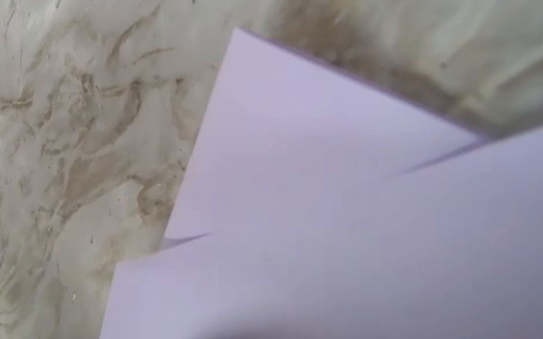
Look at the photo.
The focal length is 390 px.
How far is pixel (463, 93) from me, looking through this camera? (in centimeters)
~7.0 centimeters.
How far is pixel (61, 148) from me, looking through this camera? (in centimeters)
~15.6 centimeters.
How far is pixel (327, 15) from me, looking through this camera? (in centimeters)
~8.5 centimeters.
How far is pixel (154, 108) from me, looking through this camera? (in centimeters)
~11.8 centimeters.
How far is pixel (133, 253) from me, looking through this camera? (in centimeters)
~12.0 centimeters.
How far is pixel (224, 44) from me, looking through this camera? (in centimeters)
~10.1 centimeters.
